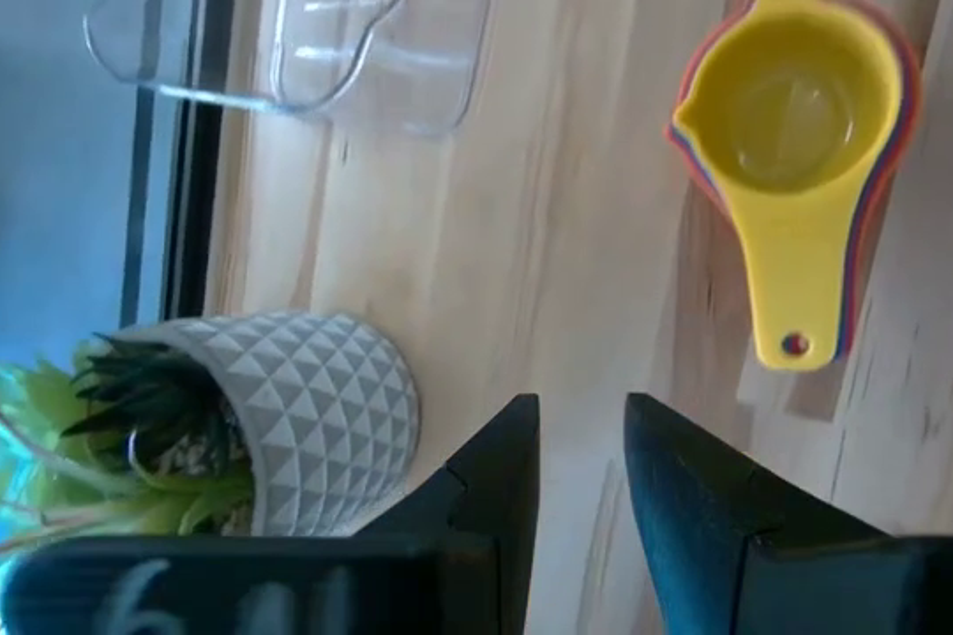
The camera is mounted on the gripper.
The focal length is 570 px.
In the gripper's own frame, the yellow measuring cup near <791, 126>'s up/down displacement from the approach line is 52 millimetres up.
Moving straight along its axis, the tool tip reaches the level of the plant pot near <309, 371> after 151 millimetres.
To be level with the yellow measuring cup, the gripper must still advance 149 millimetres.
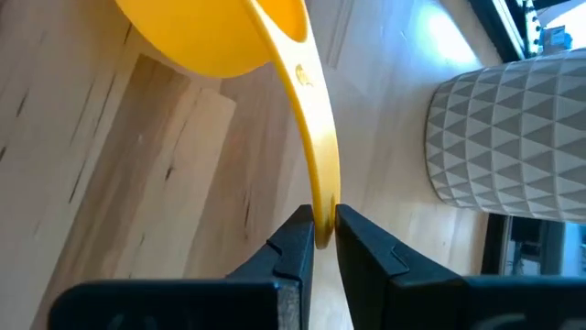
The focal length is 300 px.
In the gripper's own frame, the yellow measuring cup's up/down displacement from the approach line is 61 millimetres up.
Moving straight along its axis, the tool tip reaches the level of the yellow measuring cup after 14 millimetres.
